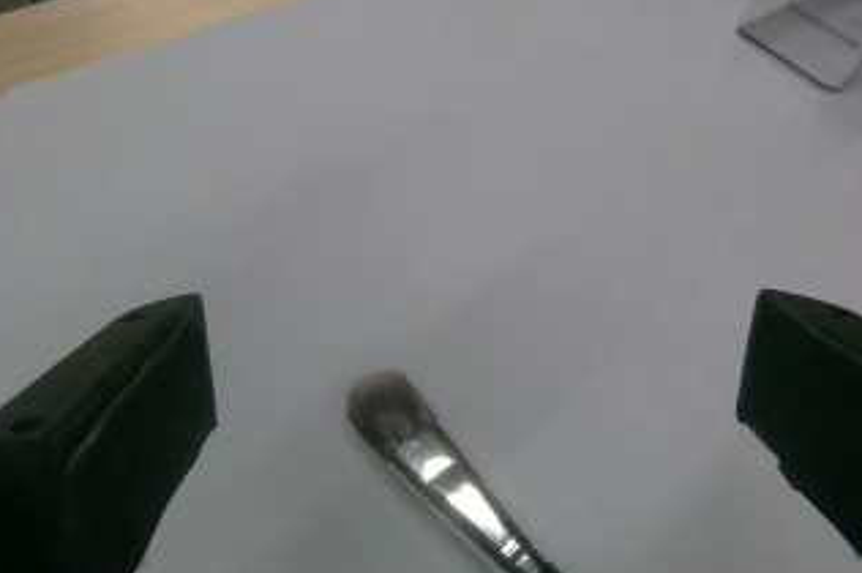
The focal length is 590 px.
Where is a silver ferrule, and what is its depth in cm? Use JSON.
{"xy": [426, 462], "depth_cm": 16.6}
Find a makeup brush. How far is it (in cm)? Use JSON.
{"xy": [391, 416], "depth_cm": 16.8}
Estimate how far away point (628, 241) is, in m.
0.215
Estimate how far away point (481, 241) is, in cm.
21.2
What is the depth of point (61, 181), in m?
0.218
